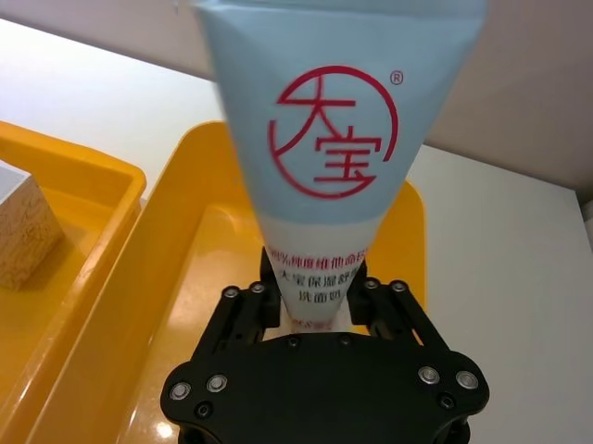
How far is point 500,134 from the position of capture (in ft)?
1.326

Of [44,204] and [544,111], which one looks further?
[544,111]

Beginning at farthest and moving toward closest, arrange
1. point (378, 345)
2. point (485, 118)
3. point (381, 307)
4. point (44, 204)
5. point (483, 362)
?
point (485, 118) > point (483, 362) > point (44, 204) > point (381, 307) > point (378, 345)

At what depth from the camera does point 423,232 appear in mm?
278

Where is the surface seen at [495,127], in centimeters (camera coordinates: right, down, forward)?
(21.7, -10.4, 39.9)

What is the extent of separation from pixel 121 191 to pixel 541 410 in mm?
420

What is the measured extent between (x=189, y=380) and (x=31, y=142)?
0.273 meters

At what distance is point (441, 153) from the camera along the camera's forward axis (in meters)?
0.446

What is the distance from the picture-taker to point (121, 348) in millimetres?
246

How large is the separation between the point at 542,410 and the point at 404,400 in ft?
1.040

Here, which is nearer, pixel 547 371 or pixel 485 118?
pixel 547 371

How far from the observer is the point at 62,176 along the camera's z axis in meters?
0.311

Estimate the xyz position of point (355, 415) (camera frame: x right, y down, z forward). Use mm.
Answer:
(15, 53, 98)

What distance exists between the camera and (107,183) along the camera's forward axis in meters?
0.307

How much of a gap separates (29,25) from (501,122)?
58.0 centimetres

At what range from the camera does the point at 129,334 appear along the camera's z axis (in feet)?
0.829

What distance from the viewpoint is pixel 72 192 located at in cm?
33.3

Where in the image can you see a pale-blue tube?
[337, 138]
